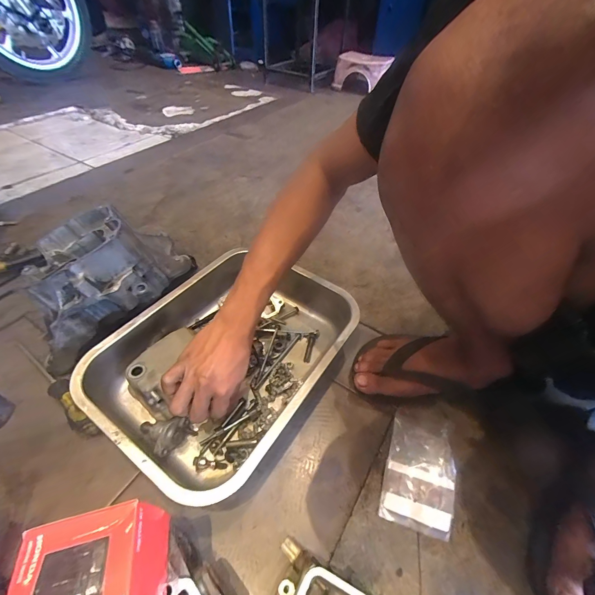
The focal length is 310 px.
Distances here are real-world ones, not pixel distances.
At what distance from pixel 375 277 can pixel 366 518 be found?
407mm

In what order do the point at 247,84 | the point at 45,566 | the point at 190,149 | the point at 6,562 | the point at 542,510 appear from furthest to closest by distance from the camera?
1. the point at 247,84
2. the point at 190,149
3. the point at 542,510
4. the point at 6,562
5. the point at 45,566

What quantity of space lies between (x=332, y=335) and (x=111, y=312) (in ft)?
1.137

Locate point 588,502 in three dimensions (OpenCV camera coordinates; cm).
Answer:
(32.8, 23.1, 34.9)

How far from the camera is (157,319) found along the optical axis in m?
0.460

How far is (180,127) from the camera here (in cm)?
129.7

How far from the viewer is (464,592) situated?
311 mm

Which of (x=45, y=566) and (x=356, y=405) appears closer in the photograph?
(x=45, y=566)

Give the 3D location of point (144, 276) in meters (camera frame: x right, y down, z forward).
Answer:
(-0.225, -0.032, 0.454)

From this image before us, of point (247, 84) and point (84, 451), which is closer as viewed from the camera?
point (84, 451)

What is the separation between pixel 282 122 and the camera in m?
1.289

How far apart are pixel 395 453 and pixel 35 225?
36.98 inches

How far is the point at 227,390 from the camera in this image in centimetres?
35.4

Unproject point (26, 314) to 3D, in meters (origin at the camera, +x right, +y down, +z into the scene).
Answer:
(-0.475, 0.030, 0.541)

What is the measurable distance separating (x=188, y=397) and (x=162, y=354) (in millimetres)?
104

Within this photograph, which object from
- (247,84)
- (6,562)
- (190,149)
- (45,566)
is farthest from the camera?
(247,84)

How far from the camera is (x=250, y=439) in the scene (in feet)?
1.308

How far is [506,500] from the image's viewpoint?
0.372 metres

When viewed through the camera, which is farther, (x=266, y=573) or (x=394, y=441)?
(x=394, y=441)

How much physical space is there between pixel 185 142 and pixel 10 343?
0.931m

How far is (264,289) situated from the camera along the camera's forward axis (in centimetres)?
38.2

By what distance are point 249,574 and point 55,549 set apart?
0.645 ft

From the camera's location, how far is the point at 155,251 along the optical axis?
1.639ft
